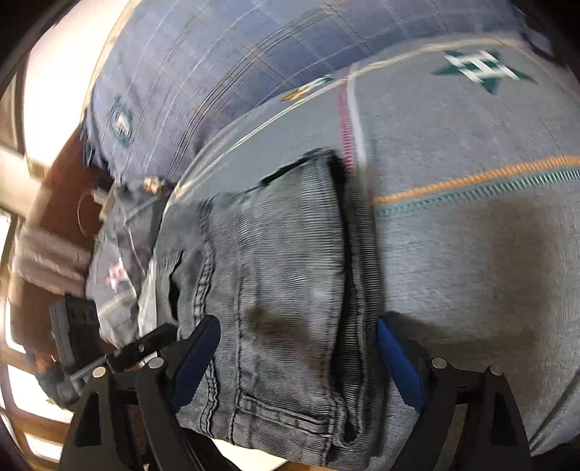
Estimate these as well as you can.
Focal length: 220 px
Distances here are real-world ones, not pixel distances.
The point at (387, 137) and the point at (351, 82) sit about 13.2 cm from each other.
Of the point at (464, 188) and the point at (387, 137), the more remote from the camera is the point at (387, 137).
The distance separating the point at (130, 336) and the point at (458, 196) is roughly 64.0 cm.
